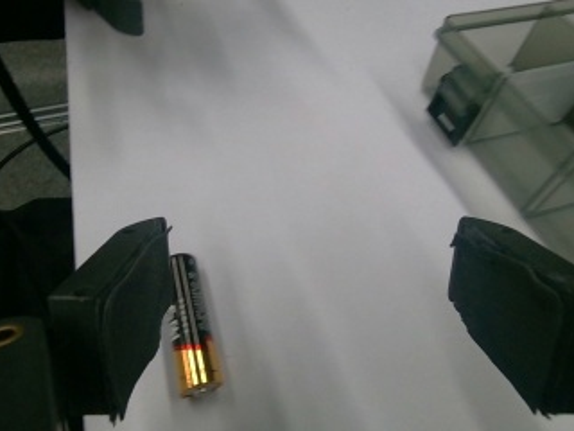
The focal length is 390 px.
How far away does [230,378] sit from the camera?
13.6 cm

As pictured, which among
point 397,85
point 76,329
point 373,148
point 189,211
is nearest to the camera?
point 76,329

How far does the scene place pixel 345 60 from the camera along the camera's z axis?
0.245m

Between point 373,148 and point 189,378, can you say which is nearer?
point 189,378

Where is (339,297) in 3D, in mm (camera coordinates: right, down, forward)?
(21, 32, 155)

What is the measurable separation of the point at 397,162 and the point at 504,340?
13.0 centimetres

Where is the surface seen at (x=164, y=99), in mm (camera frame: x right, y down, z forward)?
(-69, -65, 216)

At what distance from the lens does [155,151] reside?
0.637 ft

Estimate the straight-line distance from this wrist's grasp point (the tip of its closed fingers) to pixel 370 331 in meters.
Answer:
0.057

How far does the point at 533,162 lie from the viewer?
6.49 inches

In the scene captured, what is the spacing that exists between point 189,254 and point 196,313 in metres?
0.025

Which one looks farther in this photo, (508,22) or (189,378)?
(508,22)

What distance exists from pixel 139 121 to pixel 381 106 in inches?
5.27

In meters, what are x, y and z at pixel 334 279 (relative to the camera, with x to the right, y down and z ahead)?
(0.019, 0.026, 0.160)

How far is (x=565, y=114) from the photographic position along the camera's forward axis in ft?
0.693

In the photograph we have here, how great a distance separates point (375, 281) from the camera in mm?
160

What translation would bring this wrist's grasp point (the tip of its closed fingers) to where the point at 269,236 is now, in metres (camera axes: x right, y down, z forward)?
(-0.013, 0.000, 0.057)

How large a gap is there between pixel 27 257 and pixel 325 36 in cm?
24.3

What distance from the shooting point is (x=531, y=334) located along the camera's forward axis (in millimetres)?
71

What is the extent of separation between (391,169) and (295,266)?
0.241 ft

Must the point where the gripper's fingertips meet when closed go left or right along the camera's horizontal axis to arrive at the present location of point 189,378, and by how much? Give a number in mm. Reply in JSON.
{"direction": "left", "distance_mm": 36}

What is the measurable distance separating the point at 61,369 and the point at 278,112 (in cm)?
17.8

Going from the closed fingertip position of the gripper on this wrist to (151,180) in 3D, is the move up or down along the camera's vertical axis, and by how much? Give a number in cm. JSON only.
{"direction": "up", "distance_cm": 2.5}

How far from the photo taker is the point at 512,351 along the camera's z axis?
0.077 meters

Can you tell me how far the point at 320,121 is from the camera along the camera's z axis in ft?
0.696

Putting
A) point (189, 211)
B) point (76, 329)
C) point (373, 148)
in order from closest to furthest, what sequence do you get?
point (76, 329) → point (189, 211) → point (373, 148)

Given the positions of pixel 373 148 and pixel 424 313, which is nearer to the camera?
pixel 424 313
